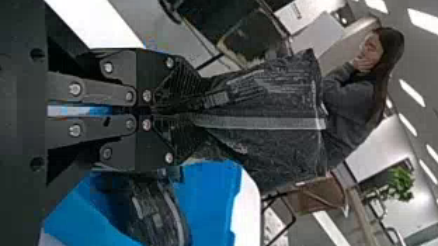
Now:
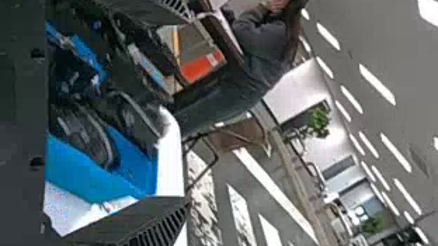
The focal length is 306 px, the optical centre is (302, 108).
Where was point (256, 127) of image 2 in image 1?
[336, 188]
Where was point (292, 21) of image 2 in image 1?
[381, 83]
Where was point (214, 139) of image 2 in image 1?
[292, 200]
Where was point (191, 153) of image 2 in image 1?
[269, 210]
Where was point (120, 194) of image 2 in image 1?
out of view
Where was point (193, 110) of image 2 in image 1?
[274, 168]
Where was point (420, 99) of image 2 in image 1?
out of view
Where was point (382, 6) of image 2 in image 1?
out of view
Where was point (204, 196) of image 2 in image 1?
out of view
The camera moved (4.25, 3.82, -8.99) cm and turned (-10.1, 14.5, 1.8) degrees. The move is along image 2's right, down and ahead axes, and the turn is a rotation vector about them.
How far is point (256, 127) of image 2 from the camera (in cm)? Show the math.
In image 1: (336, 188)
Lens distortion: small
With the camera's turn undone = (336, 188) rotated by (10.1, -14.5, -1.8) degrees = (260, 132)
Parallax in y = 132 - 127 = 5 px, too small to triangulate
Depth ≈ 238.1 cm
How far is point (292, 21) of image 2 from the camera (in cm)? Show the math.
In image 1: (381, 83)
Lens distortion: small
With the camera's turn undone = (381, 83) rotated by (10.1, -14.5, -1.8) degrees = (301, 27)
Parallax in x = 301 - 292 = 9 px, too small to triangulate
Depth ≈ 166.5 cm
